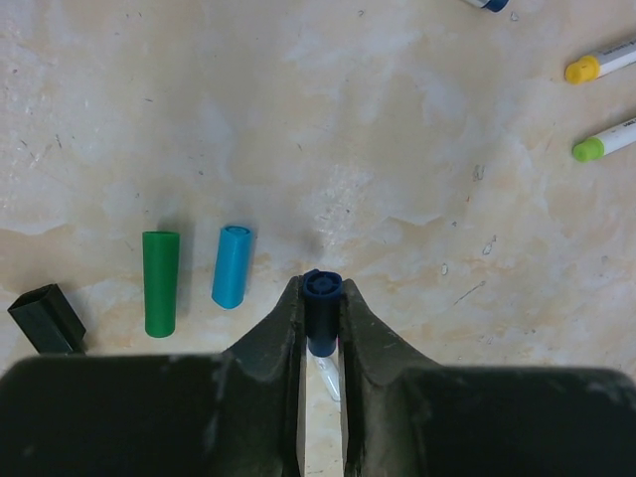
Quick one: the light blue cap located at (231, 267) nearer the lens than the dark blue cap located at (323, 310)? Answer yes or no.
no
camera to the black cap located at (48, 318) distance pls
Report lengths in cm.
13.3 cm
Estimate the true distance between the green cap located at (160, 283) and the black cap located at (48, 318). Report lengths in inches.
1.5 in
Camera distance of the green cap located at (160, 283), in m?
0.138 m
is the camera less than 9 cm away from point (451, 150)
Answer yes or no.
no
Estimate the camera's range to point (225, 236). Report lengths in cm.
14.4 cm
